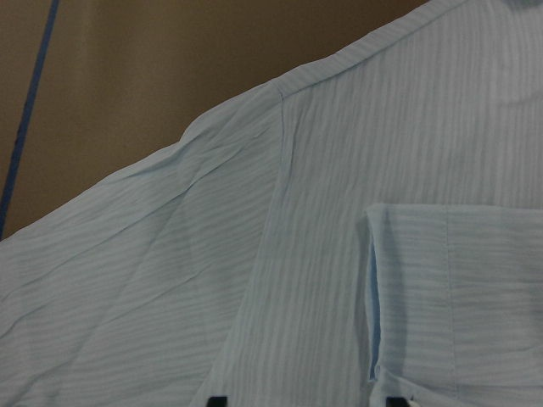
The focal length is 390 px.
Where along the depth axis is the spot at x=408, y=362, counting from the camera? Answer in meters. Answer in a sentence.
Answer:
In this image, the depth of the spot at x=408, y=362 is roughly 0.202 meters.
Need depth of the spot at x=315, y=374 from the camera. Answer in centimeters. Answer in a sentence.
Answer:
Looking through the camera, the spot at x=315, y=374 is about 21.5 centimeters away.
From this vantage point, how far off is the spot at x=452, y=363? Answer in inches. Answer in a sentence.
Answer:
The spot at x=452, y=363 appears at a camera distance of 7.7 inches.
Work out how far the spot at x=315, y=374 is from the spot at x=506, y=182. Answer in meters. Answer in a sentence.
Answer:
The distance separating the spot at x=315, y=374 and the spot at x=506, y=182 is roughly 0.146 meters.
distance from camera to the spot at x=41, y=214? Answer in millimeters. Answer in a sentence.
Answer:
The spot at x=41, y=214 sits 300 millimeters from the camera.
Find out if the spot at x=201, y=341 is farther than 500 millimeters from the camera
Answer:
nope
